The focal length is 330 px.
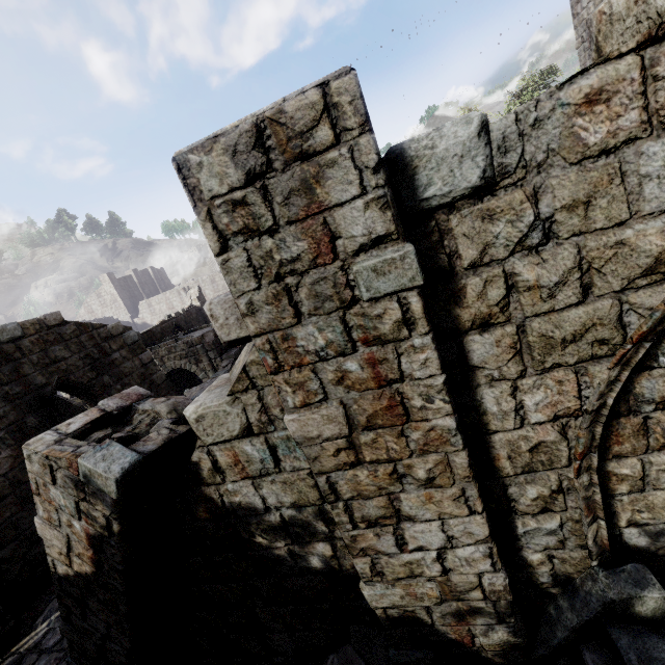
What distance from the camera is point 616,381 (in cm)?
259

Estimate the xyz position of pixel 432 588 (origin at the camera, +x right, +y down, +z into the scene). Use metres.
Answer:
(0.92, 2.36, 3.07)

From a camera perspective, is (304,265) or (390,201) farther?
(304,265)

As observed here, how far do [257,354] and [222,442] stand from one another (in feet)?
3.50

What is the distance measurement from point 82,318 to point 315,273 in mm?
57158

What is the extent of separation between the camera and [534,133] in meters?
2.12

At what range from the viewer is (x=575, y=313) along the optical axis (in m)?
2.43

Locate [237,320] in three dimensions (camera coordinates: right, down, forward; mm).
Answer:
(-817, -103, 2857)

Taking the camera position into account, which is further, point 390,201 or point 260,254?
point 260,254

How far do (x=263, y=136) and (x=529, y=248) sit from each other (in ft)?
6.37

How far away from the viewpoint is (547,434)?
279cm

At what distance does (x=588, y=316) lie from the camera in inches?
95.4

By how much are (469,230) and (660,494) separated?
10.2 feet

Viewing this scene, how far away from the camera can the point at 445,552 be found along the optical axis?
2.94 meters

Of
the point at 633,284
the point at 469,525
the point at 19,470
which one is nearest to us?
the point at 633,284

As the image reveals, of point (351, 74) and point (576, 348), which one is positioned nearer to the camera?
point (351, 74)

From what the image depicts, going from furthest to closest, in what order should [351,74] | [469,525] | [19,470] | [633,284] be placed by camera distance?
[19,470] > [469,525] > [633,284] > [351,74]

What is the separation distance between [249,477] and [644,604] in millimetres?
3613

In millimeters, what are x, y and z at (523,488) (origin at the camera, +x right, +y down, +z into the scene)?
(1716, 1407, 2992)

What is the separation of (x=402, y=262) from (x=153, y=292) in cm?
5874

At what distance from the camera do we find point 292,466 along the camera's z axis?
3334 millimetres

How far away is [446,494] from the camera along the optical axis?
273 cm

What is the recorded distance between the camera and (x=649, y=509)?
3.15m
